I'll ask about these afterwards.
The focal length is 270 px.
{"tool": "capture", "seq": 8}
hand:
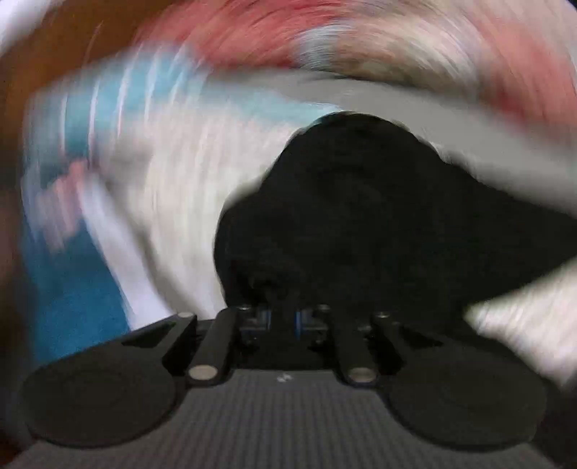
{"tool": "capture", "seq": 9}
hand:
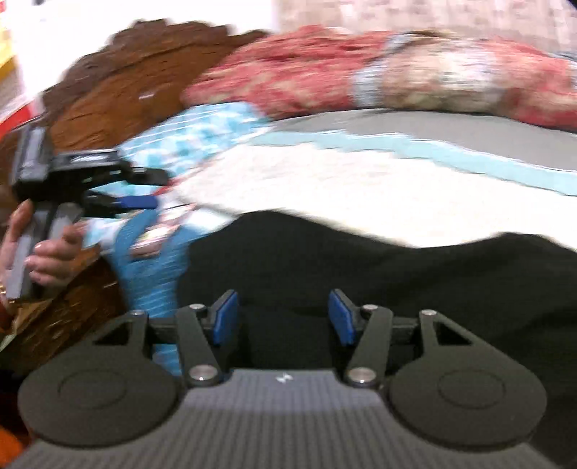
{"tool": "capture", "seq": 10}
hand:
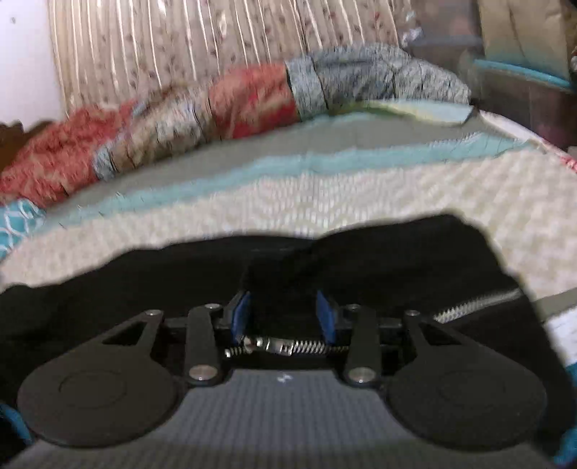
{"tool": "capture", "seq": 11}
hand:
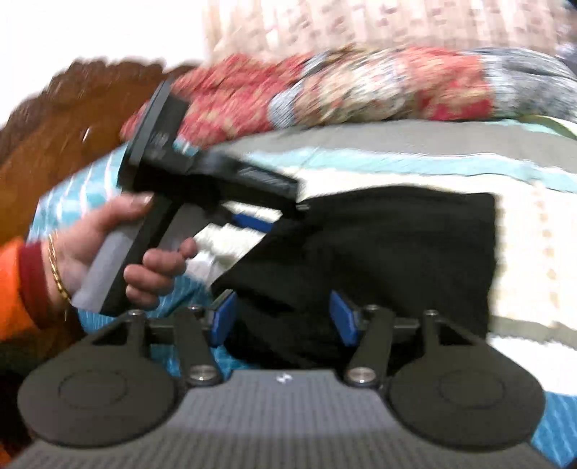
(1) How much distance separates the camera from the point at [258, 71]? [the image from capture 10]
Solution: 65.1cm.
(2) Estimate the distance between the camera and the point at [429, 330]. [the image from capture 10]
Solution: 7.5cm.
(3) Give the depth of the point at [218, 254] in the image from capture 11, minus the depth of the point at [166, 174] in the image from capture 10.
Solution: -24.1cm.
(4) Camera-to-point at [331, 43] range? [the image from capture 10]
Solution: 106.7cm.
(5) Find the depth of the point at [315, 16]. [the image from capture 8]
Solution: 71.0cm.
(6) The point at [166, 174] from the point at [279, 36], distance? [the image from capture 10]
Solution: 95.8cm.
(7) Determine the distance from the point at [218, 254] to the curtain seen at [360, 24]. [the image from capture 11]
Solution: 125.3cm.
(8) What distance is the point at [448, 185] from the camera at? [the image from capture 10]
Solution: 27.7cm.
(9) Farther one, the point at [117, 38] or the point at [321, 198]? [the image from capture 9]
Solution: The point at [117, 38].
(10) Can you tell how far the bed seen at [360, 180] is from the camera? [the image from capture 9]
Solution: 38.9cm.
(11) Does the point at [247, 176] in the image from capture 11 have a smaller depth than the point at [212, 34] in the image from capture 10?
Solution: Yes.
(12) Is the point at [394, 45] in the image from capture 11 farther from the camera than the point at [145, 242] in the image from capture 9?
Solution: Yes.
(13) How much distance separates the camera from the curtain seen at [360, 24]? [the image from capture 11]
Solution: 95.3cm.
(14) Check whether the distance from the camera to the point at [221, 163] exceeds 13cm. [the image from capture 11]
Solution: Yes.
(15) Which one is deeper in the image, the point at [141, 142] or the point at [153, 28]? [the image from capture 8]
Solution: The point at [153, 28].
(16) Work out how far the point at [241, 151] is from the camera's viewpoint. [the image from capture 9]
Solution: 68.5cm.
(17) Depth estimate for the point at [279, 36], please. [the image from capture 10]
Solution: 105.2cm.
